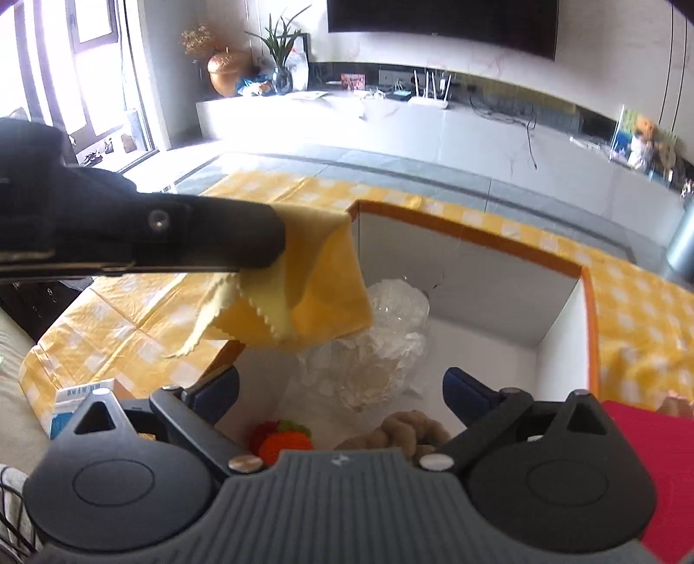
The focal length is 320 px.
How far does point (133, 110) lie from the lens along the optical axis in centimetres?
182.5

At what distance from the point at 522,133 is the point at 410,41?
75.4 centimetres

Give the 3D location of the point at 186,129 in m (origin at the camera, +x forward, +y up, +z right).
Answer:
(2.013, 1.217, -1.168)

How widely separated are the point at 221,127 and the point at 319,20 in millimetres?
968

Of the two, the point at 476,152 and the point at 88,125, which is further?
the point at 88,125

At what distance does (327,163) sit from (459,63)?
34.68 inches

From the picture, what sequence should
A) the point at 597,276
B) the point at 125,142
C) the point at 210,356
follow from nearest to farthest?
the point at 210,356 < the point at 597,276 < the point at 125,142

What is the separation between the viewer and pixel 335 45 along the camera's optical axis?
1463 millimetres

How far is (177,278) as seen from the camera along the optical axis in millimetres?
376

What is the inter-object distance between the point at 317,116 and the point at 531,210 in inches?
46.90

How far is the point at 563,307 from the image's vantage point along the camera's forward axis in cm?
23.6

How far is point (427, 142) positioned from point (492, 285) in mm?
1404

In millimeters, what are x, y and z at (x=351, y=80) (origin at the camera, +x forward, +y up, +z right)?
(1588, 1221, 52)

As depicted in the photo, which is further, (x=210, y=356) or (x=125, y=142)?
(x=125, y=142)

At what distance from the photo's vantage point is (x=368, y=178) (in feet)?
4.55

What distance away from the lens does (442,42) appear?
1.23 metres

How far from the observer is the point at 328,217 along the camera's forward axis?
3.64 inches

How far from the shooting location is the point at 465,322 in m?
0.31

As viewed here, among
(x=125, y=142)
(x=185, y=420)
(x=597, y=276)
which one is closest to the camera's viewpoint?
(x=185, y=420)

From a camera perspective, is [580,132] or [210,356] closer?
[210,356]

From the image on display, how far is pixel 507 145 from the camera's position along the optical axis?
49.23 inches

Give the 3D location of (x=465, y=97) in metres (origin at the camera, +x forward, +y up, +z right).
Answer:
(1.384, 1.011, 0.637)

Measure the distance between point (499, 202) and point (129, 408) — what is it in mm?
1447
